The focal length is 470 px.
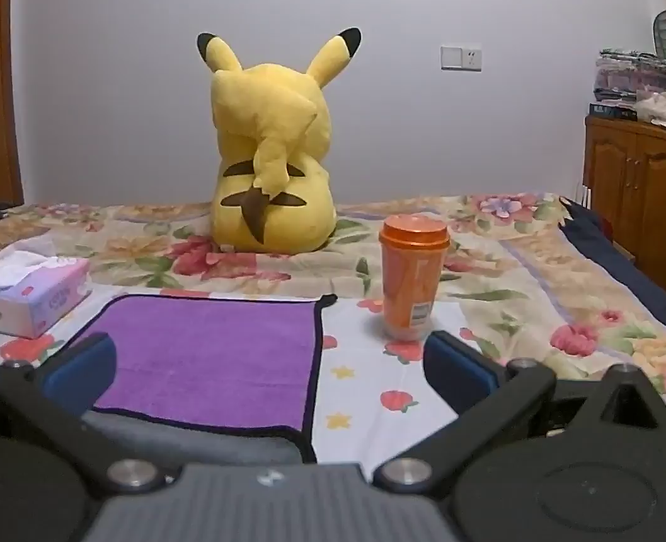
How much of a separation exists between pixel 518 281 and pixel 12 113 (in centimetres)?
209.5

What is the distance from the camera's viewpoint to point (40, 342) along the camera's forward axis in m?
0.480

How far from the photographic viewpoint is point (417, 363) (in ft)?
1.626

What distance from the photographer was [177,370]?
45.8 cm

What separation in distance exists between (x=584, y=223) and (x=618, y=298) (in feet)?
1.214

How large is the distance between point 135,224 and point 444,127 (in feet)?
4.137

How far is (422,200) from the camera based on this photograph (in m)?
1.127

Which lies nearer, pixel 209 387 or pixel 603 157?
pixel 209 387

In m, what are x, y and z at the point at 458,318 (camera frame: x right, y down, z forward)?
(0.165, 0.063, 0.597)

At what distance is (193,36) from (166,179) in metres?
0.608

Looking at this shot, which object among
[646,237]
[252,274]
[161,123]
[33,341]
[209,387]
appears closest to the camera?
[209,387]

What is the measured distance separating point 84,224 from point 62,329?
21.27 inches

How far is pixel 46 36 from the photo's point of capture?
5.163 feet

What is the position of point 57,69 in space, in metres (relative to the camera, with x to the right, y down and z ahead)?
(-1.190, -0.869, 1.633)

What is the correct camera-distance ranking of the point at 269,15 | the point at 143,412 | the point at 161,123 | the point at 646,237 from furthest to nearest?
the point at 161,123
the point at 269,15
the point at 646,237
the point at 143,412

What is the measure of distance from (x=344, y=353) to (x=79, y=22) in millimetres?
1883

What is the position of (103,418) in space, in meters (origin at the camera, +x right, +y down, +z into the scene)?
(-0.191, 0.131, 0.351)

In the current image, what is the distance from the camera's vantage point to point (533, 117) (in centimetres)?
173.2

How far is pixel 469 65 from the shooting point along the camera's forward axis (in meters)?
1.666

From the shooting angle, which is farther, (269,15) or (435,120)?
(435,120)

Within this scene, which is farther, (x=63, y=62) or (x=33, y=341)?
(x=63, y=62)

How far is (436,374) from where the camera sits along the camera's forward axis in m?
0.123

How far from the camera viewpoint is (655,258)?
1318 mm
